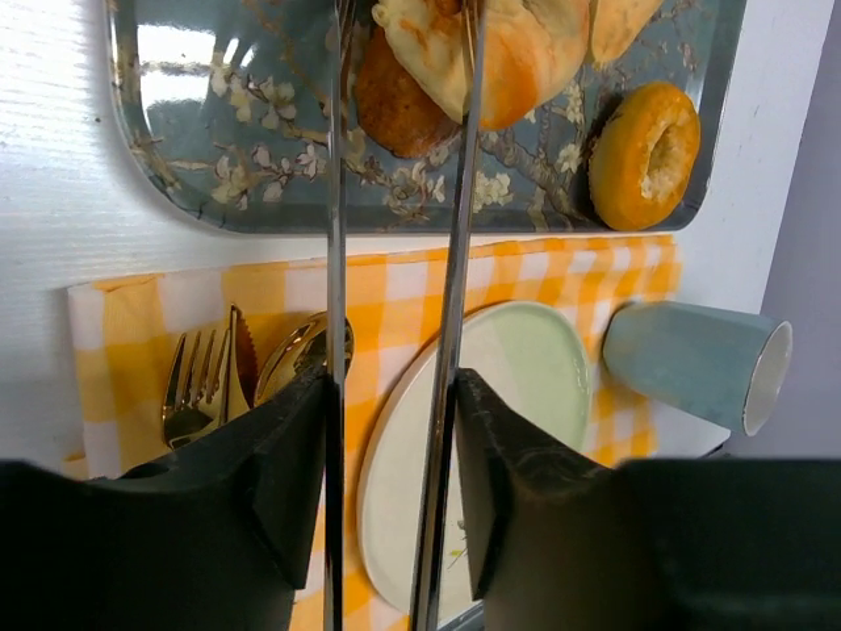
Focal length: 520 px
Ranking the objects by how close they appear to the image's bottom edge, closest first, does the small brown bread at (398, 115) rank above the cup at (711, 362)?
No

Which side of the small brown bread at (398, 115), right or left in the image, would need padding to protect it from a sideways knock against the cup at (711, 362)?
Right

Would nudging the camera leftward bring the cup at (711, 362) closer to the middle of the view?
No

